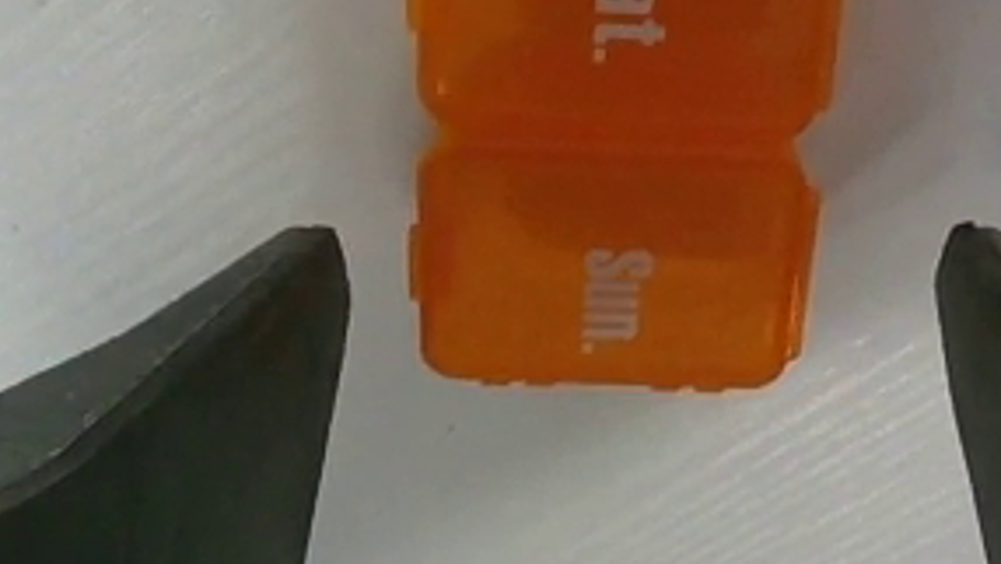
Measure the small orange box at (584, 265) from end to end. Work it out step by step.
True span: about 4.0 cm
Edges: (410, 260), (805, 273)
Span in pixels = sqrt((805 - 410)^2 + (273 - 260)^2) = 395 px
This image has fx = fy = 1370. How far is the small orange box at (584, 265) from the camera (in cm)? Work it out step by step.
Distance = focal length * true span / span in pixels = 1370 * 4.0 / 395 = 13.9 cm
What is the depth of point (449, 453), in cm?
17.8
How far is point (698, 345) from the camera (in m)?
0.140
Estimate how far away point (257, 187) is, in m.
0.163
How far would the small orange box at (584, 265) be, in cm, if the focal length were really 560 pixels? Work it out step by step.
Distance = focal length * true span / span in pixels = 560 * 4.0 / 395 = 5.7 cm
